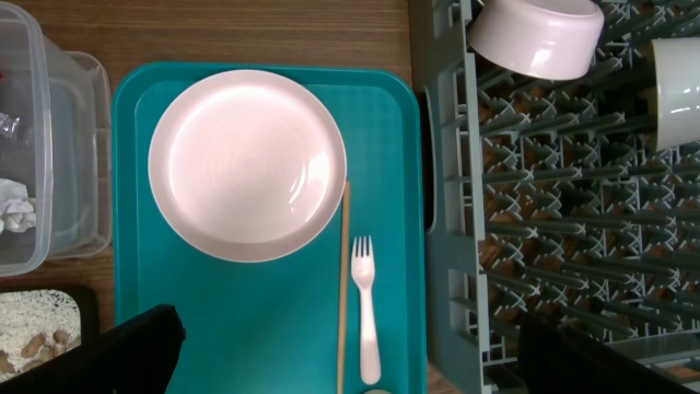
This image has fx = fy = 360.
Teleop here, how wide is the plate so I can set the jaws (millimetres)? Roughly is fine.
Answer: Edge to edge, the plate spans 186mm.
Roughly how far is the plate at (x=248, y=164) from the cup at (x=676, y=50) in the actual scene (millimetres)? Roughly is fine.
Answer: The real-world distance between the plate at (x=248, y=164) and the cup at (x=676, y=50) is approximately 426mm.
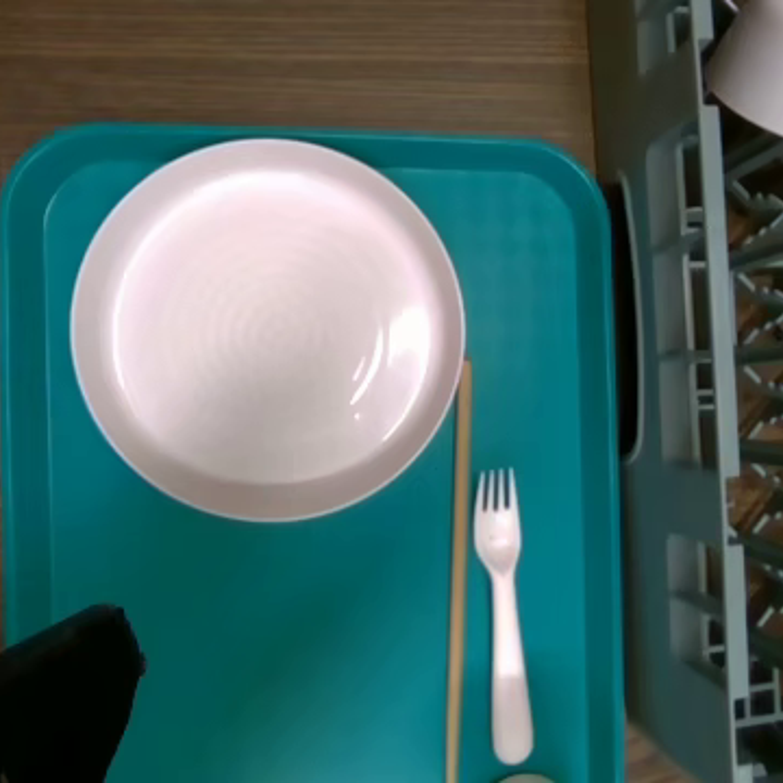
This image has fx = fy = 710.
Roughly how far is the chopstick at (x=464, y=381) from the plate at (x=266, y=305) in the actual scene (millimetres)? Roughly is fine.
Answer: The real-world distance between the chopstick at (x=464, y=381) and the plate at (x=266, y=305) is approximately 109mm.
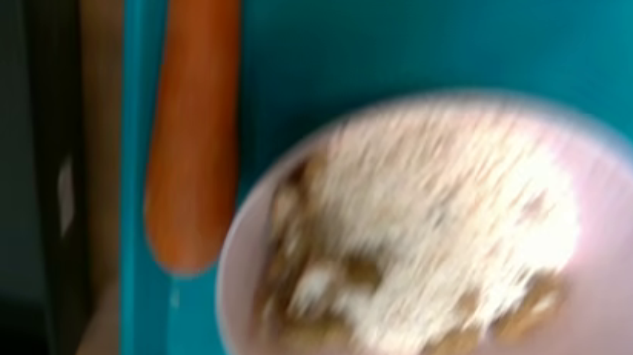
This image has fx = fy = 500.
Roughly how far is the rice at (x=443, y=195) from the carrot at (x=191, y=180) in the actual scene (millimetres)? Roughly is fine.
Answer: The real-world distance between the rice at (x=443, y=195) and the carrot at (x=191, y=180) is approximately 74mm.
